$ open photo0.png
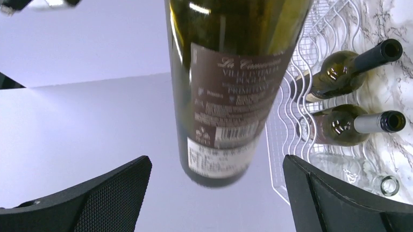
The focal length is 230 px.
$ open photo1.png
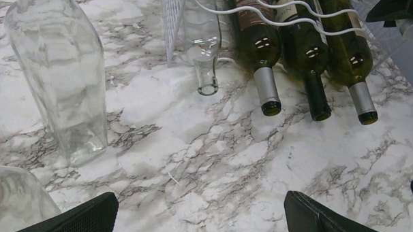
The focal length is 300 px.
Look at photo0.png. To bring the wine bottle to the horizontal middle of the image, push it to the left.
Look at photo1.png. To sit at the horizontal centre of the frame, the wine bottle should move left.
